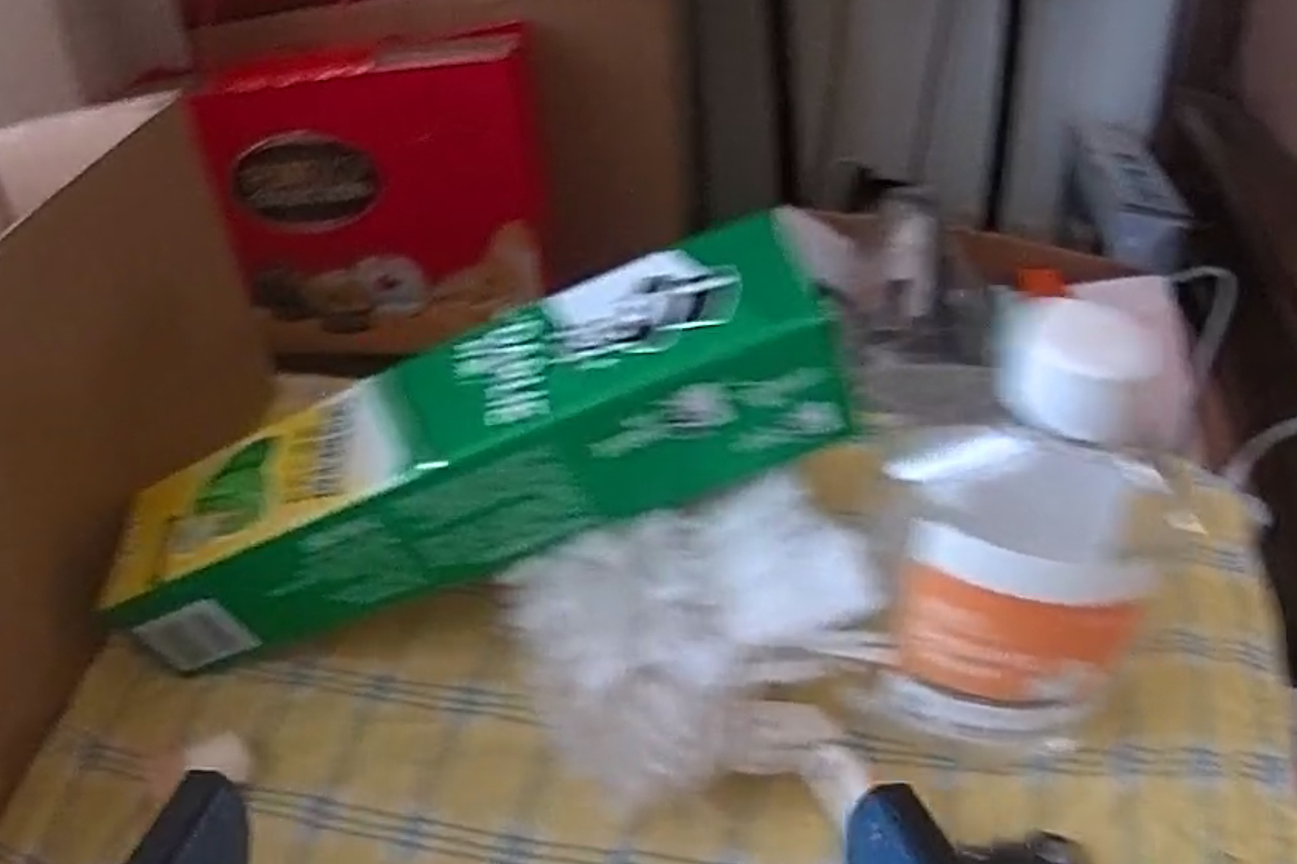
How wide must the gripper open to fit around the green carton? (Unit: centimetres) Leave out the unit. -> 6.6
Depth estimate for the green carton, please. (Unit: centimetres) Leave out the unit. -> 22.7
